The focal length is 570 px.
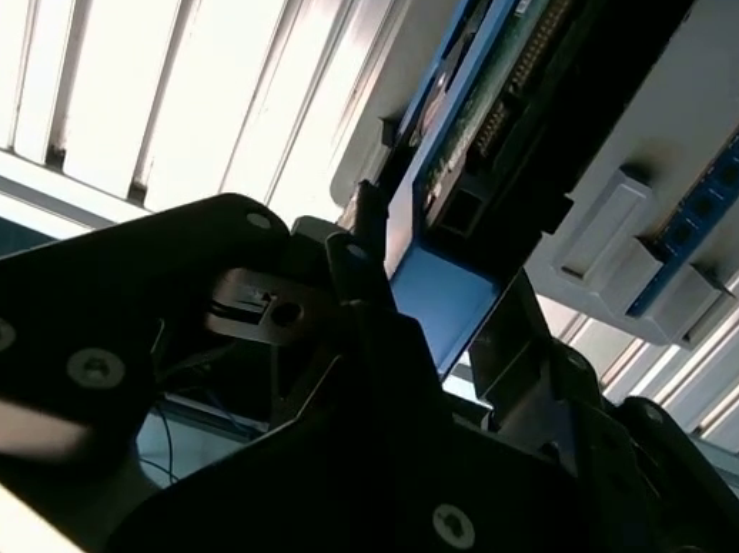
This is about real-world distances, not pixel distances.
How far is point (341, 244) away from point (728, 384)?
314 mm

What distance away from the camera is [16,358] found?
0.065 meters

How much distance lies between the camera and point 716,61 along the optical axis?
9.20 inches

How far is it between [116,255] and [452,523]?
2.44 inches

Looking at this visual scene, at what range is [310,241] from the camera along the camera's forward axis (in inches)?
4.57

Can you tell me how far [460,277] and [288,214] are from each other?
17.8cm

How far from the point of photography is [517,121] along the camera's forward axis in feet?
0.353

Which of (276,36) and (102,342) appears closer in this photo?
(102,342)

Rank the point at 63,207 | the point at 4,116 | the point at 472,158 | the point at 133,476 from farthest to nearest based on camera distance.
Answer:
1. the point at 63,207
2. the point at 4,116
3. the point at 472,158
4. the point at 133,476

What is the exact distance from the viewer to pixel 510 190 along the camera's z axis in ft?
0.369

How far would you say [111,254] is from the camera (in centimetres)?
8.6

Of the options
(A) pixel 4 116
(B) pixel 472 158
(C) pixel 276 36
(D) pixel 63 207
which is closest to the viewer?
(B) pixel 472 158

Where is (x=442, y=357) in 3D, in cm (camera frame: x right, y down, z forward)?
(1.7, 1.9, 13.1)

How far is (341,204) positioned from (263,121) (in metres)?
0.052

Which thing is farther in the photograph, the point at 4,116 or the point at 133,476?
the point at 4,116

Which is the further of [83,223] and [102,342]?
[83,223]

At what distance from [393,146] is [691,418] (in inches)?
10.26

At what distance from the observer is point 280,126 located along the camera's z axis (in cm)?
26.4

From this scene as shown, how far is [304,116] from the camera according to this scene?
261 mm

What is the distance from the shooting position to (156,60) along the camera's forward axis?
0.252 m

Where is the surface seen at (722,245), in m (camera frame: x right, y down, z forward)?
(0.179, -0.016, 0.277)

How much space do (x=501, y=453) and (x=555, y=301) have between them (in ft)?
0.749

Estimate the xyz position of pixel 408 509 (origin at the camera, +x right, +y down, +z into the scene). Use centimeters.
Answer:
(0.4, 2.6, 6.2)
